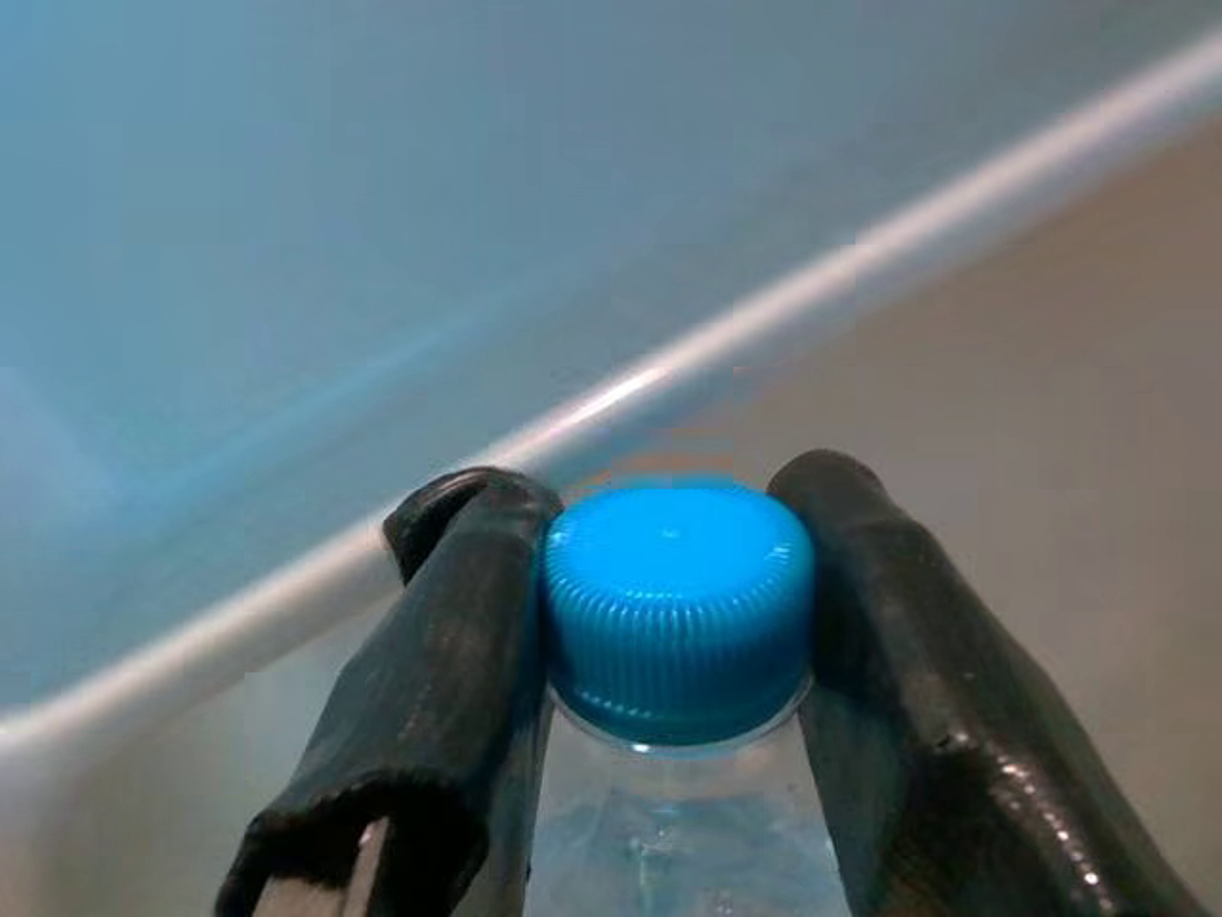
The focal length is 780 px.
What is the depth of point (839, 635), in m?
0.07
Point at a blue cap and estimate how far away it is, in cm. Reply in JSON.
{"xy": [680, 587], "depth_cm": 7.5}
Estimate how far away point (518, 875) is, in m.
0.07
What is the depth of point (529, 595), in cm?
7.3
